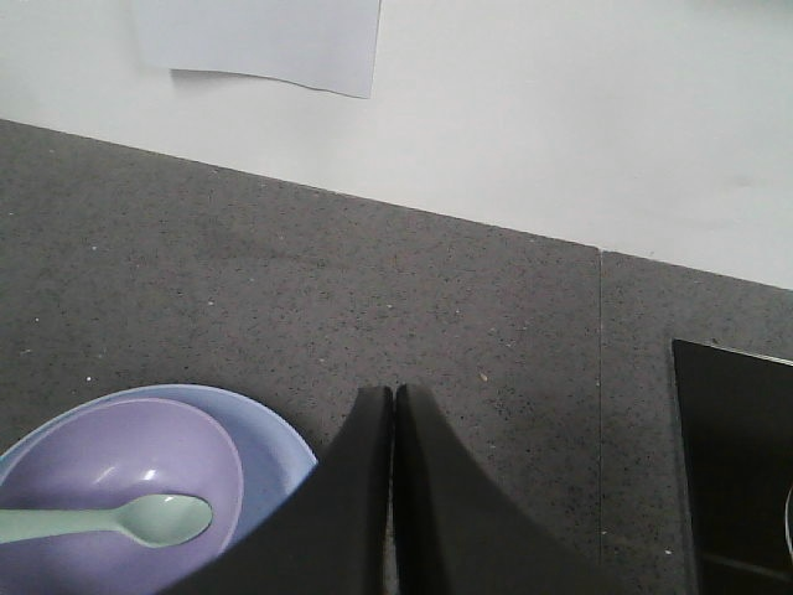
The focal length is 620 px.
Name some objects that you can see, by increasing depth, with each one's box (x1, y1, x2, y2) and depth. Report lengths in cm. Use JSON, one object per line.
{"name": "light green spoon", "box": [0, 495, 213, 548], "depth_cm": 36.5}
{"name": "purple bowl", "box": [0, 399, 243, 595], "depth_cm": 39.1}
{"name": "blue plate", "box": [0, 384, 316, 545], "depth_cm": 39.5}
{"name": "black stove", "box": [674, 341, 793, 595], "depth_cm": 47.4}
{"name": "white paper sheet", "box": [134, 0, 379, 97], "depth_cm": 53.1}

